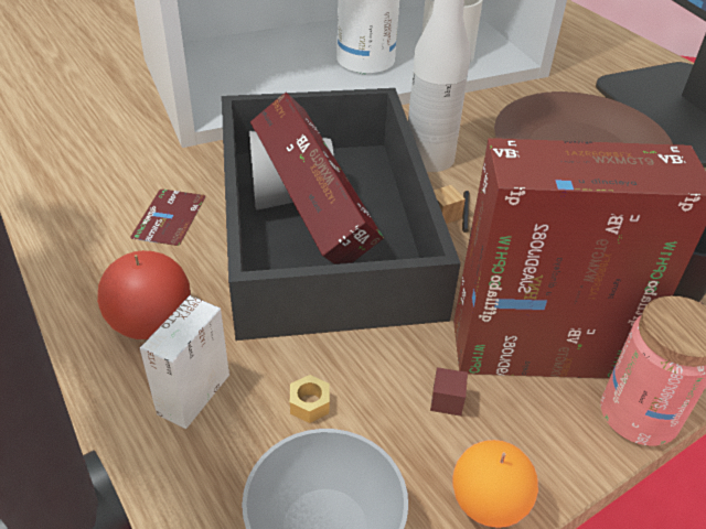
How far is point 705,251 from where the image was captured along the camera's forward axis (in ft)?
2.230

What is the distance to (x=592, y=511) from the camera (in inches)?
22.60

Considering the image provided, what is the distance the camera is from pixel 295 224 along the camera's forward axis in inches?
30.79

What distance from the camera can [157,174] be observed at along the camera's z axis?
0.842 m

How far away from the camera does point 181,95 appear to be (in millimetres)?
837

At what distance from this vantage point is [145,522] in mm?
537

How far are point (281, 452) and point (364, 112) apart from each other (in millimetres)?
453

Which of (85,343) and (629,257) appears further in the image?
(85,343)

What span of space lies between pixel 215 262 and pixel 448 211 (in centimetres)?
25.0

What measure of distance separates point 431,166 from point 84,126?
0.430 metres

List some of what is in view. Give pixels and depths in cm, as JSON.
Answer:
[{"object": "cube", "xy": [450, 203], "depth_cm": 77.7}, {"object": "box", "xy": [186, 360], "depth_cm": 55.7}, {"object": "card", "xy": [168, 217], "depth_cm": 78.6}]

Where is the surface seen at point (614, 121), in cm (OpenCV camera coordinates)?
(33.4, -18.2, 93.8)

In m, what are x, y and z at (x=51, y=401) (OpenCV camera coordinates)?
(-0.105, 0.048, 0.255)

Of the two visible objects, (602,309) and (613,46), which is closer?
(602,309)

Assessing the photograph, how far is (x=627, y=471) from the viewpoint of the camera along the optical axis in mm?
582

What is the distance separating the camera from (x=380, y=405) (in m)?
0.620

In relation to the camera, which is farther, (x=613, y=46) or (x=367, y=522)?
(x=613, y=46)

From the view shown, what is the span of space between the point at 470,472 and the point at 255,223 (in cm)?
37.3
